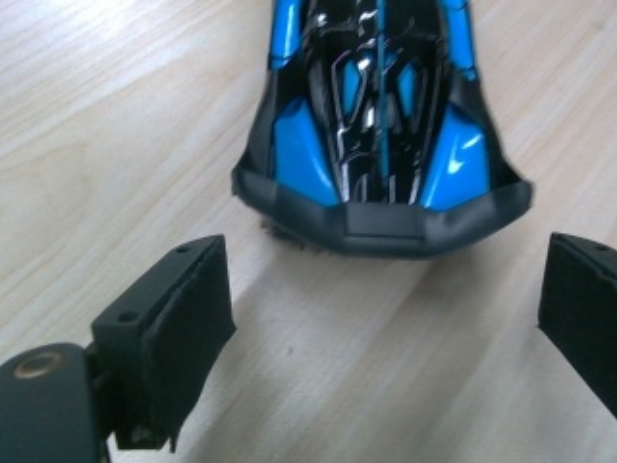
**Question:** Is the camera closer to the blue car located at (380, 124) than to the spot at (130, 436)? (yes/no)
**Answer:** No

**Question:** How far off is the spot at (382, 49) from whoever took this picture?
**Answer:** 11.0 centimetres

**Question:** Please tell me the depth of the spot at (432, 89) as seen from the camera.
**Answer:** 11.0 centimetres

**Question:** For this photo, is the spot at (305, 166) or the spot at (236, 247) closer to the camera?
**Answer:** The spot at (305, 166)

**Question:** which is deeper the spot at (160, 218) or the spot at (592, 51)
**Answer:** The spot at (592, 51)

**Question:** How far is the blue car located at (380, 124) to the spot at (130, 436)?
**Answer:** 8.4 centimetres

